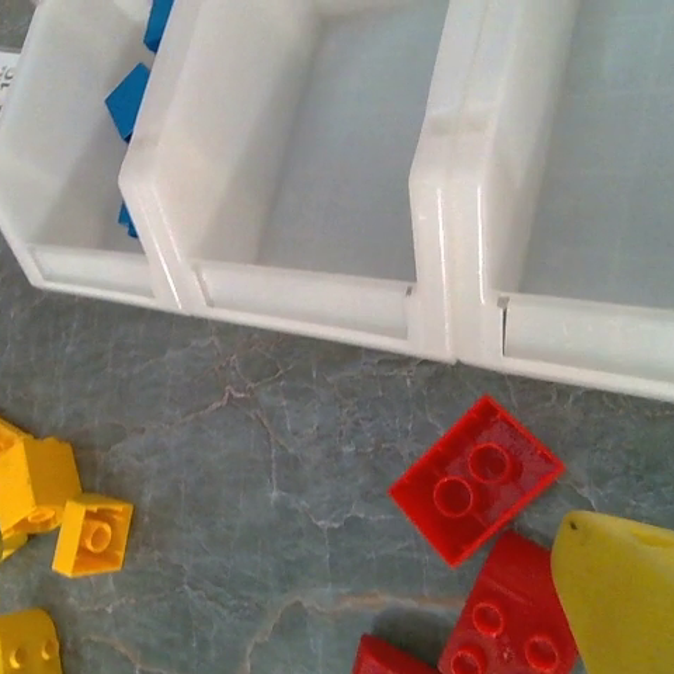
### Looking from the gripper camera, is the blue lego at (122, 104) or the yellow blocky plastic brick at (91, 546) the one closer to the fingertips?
the yellow blocky plastic brick

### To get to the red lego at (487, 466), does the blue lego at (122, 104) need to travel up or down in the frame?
down

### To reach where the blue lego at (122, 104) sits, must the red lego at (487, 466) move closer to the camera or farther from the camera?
farther

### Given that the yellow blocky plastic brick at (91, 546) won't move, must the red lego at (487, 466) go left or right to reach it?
left

